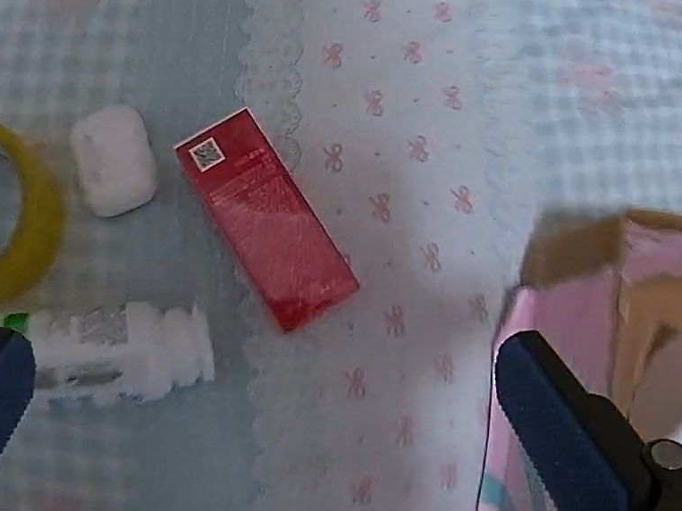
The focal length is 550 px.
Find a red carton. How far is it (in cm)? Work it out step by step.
Position in the image: (292, 261)
Edges: (208, 128), (324, 312)
Size in pixels = √((324 - 208)² + (312 - 128)²) = 218 px
Real size ≈ 9.6 cm
Depth = focal length × real size / size in pixels = 550 × 9.6 / 218 = 24.2 cm
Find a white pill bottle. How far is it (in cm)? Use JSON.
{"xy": [133, 353], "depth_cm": 22.4}
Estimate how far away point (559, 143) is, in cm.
28.4
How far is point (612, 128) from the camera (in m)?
0.29
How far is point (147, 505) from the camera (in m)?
0.23
